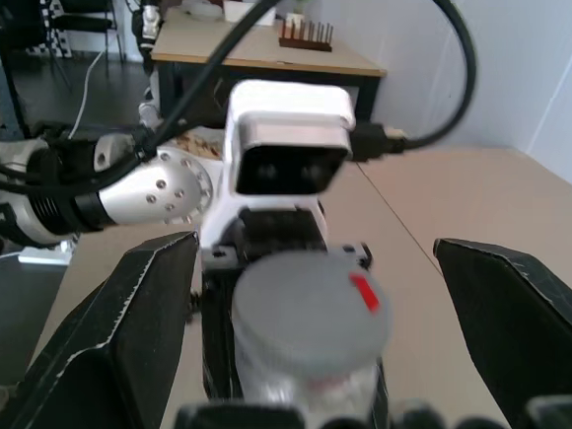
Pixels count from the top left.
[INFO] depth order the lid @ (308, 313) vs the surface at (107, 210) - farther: surface at (107, 210)
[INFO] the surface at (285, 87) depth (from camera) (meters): 0.143
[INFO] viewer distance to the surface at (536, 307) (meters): 0.067
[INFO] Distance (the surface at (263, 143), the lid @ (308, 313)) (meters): 0.059
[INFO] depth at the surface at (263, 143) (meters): 0.133
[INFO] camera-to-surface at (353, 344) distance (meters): 0.102
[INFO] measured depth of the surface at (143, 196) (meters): 0.230
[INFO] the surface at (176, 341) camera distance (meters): 0.085
